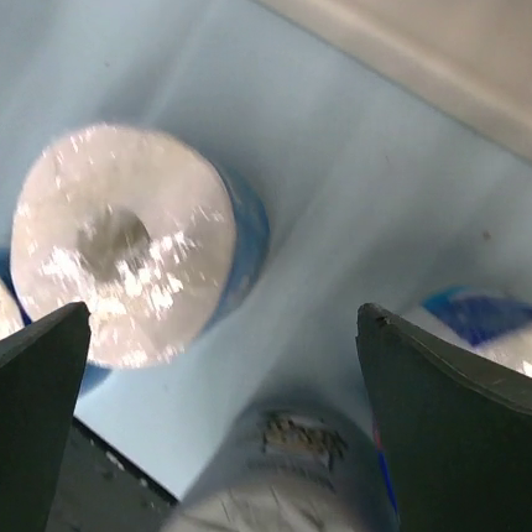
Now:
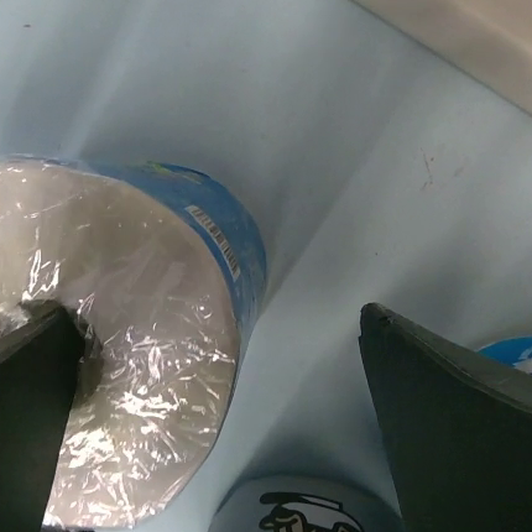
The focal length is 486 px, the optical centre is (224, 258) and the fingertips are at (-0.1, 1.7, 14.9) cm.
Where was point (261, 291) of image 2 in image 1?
[264, 251]
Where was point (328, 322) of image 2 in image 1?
[316, 278]
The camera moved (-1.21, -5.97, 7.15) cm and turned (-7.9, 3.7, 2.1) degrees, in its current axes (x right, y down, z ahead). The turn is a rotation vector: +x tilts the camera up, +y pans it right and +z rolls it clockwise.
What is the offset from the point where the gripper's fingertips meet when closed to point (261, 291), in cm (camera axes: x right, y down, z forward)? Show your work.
Match in image 1: (264, 251)
Lens distortion: small
Without the rotation = (264, 251) rotated by (7.9, -3.7, -2.1) degrees = (231, 183)
Shift in y = 183 − 291 = -108 px
Pixels from centre = 183 − 258 = -75 px
Depth = (focal length × move down − pixels from centre × move ahead) ÷ shift = (486 × (-5.97) − (-75) × 7.15) ÷ (-108) = (-2901.42 − (-536.25)) ÷ (-108) = -2365.17 ÷ (-108) = 21.9 cm
Right of the camera = (x − centre x) × depth ÷ focal length = (261 − 224) × 21.9 ÷ 486 = 1.7 cm
Down from the camera = (y − centre y) × depth ÷ focal length = (291 − 258) × 21.9 ÷ 486 = 1.5 cm
From the fingertips = (right, down, depth) − fingertips = (1.7, 1.5, 21.9) − (-0.1, 1.7, 14.9) = (1.8, -0.2, 7.0) cm
Between the fingers? no
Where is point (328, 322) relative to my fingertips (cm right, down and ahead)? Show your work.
Match in image 1: (316, 278)
Lens distortion: small
Without the rotation = (316, 278) rotated by (7.9, -3.7, -2.1) degrees = (284, 208)
Shift in y = 208 − 322 = -114 px
Pixels from centre = 208 − 258 = -50 px
Depth = (focal length × move down − pixels from centre × move ahead) ÷ shift = (486 × (-5.97) − (-50) × 7.15) ÷ (-114) = (-2901.42 − (-357.5)) ÷ (-114) = -2543.92 ÷ (-114) = 22.3 cm
Right of the camera = (x − centre x) × depth ÷ focal length = (328 − 224) × 22.3 ÷ 486 = 4.8 cm
Down from the camera = (y − centre y) × depth ÷ focal length = (322 − 258) × 22.3 ÷ 486 = 2.9 cm
From the fingertips = (right, down, depth) − fingertips = (4.8, 2.9, 22.3) − (-0.1, 1.7, 14.9) = (4.9, 1.2, 7.4) cm
Between the fingers? no
